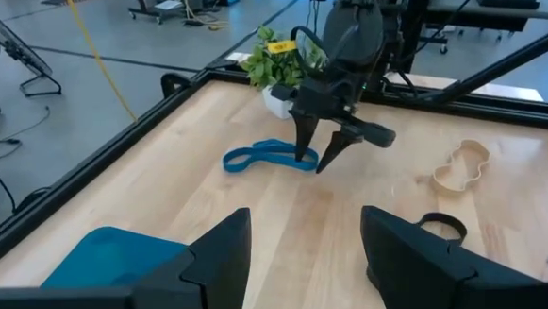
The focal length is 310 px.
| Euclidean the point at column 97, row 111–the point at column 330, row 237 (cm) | 242 |
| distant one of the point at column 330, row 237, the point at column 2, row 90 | point at column 2, row 90 |
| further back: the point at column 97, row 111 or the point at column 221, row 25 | point at column 221, row 25 |
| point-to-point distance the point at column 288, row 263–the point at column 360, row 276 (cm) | 8 |
